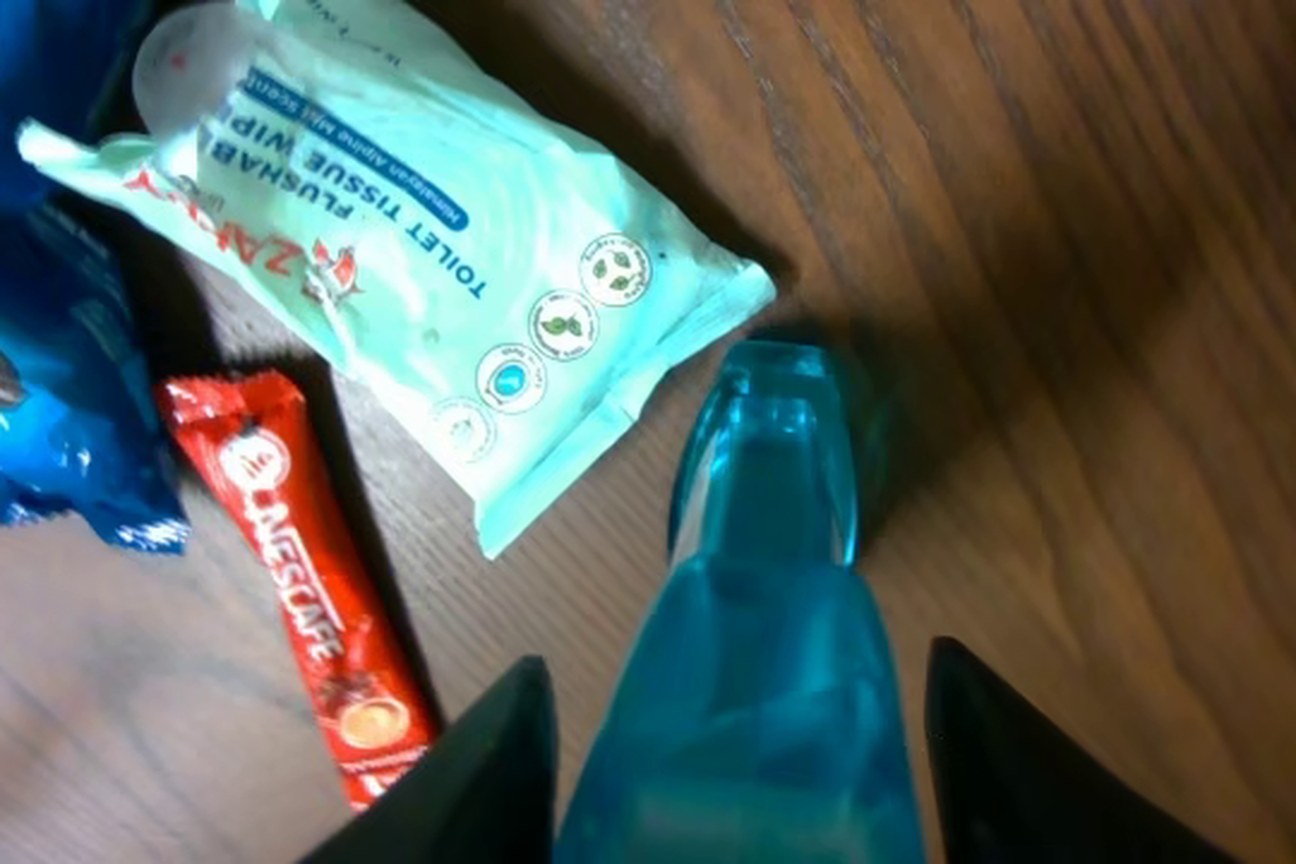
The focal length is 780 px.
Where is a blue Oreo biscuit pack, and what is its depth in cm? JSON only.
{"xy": [66, 433], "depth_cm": 16.9}
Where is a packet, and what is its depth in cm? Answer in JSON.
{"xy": [471, 255], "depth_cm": 15.5}
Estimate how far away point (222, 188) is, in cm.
13.5
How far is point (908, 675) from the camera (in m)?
0.215
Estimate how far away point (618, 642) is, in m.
0.216
